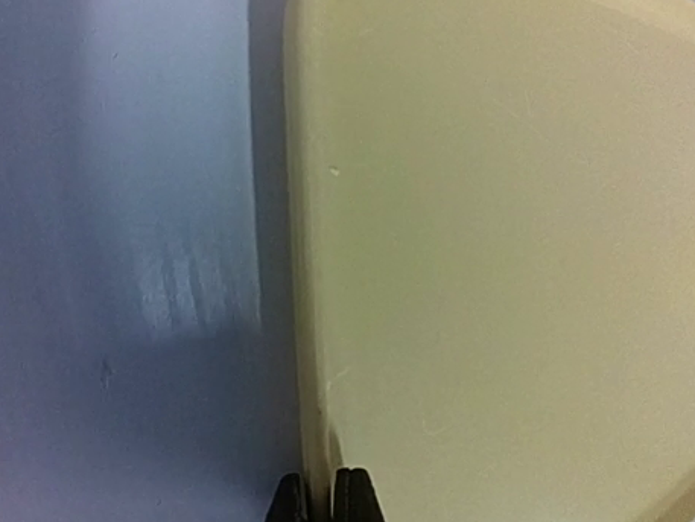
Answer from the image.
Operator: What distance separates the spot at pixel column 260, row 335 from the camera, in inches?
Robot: 3.7 in
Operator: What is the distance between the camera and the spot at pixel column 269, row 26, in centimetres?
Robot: 8.7 cm
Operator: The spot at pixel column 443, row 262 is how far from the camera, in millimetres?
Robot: 108 mm
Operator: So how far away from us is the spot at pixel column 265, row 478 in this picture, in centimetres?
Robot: 10.0 cm
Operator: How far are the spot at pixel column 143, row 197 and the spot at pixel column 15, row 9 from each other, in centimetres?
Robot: 4.0 cm
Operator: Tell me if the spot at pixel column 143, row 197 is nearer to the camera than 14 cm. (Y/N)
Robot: Y
